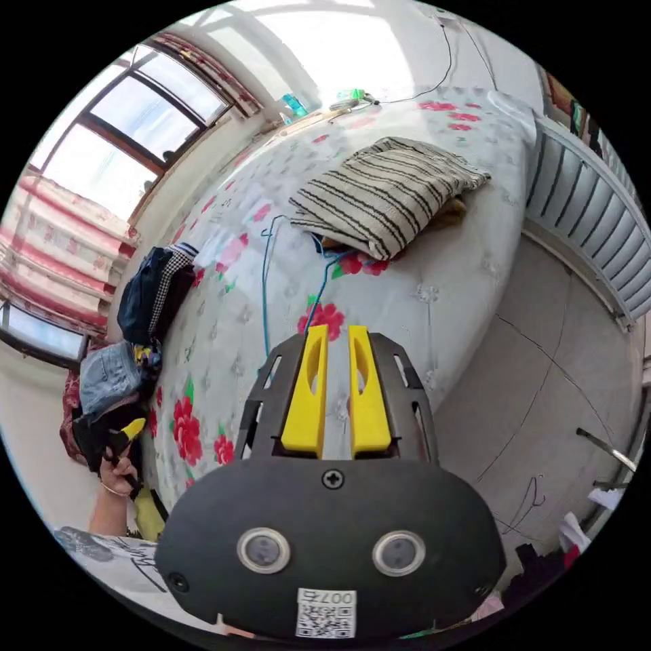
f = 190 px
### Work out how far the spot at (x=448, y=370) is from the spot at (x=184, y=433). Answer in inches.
About 23.2 inches apart.

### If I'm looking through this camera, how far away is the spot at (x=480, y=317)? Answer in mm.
Its depth is about 203 millimeters.

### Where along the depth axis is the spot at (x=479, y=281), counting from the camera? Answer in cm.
Depth: 21.1 centimeters.

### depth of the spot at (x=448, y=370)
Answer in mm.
Around 205 millimeters.

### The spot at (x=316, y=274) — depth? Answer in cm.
Its depth is about 32.6 centimeters.

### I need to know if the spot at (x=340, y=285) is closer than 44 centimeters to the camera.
yes

